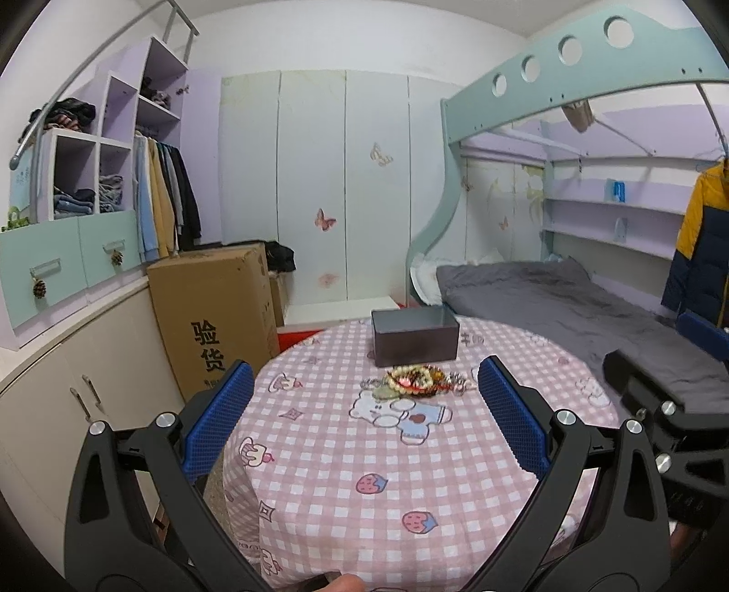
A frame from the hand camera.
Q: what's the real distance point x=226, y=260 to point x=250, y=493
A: about 2.6 feet
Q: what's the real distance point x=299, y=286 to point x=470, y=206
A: about 3.9 feet
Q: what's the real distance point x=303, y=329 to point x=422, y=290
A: about 2.2 feet
